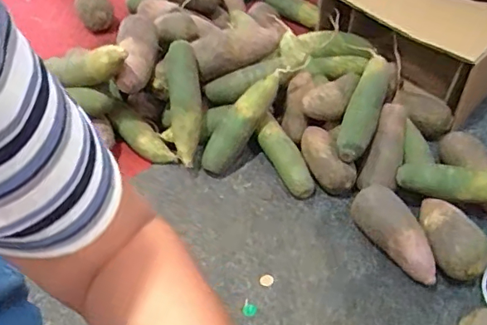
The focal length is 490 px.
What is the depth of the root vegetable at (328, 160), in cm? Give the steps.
Endpoints: (303, 131), (350, 191)
Actual size ≈ 12.8 cm
Size in the image = √((350 − 303)² + (191 − 131)²) = 76 px
Depth = focal length × actual size ÷ size in the image = 490 × 12.8 ÷ 76 = 82.5 cm
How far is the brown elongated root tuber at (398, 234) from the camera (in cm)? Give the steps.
Endpoints: (353, 198), (436, 281)
Actual size ≈ 18.1 cm
Size in the image = √((436 − 353)² + (281 − 198)²) = 117 px
Depth = focal length × actual size ÷ size in the image = 490 × 18.1 ÷ 117 = 75.8 cm
